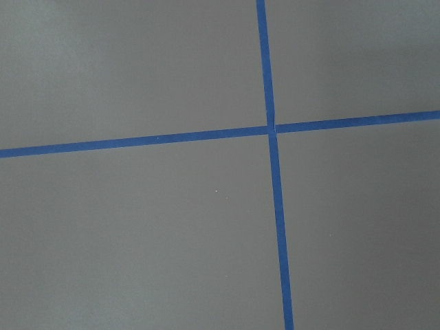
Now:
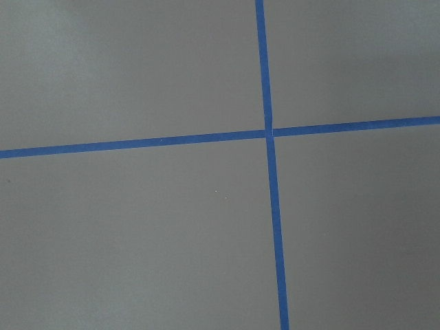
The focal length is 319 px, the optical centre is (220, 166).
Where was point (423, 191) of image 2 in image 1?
[433, 189]
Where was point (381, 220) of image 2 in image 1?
[389, 219]
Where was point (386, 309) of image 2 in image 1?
[394, 311]
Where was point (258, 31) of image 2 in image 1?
[259, 22]
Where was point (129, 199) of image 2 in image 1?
[126, 200]
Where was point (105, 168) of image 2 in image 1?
[100, 168]
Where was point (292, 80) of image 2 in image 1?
[295, 73]
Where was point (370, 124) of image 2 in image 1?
[378, 118]
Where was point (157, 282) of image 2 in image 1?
[156, 286]
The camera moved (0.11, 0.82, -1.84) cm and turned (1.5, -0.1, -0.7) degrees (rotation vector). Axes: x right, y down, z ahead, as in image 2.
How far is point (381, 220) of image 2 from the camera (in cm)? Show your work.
Same point in image 1: (389, 219)
Lens distortion: small
With the camera's turn undone = (389, 219) rotated by (-1.5, 0.1, 0.7) degrees = (390, 230)
Disparity in y = 230 - 220 = 10 px
Pixels from centre = 230 - 166 = 64 px
Depth = (focal length * move down - pixels from centre * move ahead) / disparity = (319 * 0.82 - 64 * (-1.84)) / 10 = (261.58 - (-117.76)) / 10 = 379.34 / 10 = 37.9 cm
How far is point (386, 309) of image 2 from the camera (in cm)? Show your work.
Same point in image 1: (394, 311)
Lens distortion: small
With the camera's turn undone = (394, 311) rotated by (-1.5, 0.1, 0.7) degrees = (395, 324)
Disparity in y = 324 - 309 = 15 px
Pixels from centre = 324 - 166 = 158 px
Depth = (focal length * move down - pixels from centre * move ahead) / disparity = (319 * 0.82 - 158 * (-1.84)) / 15 = (261.58 - (-290.72)) / 15 = 552.3 / 15 = 36.8 cm
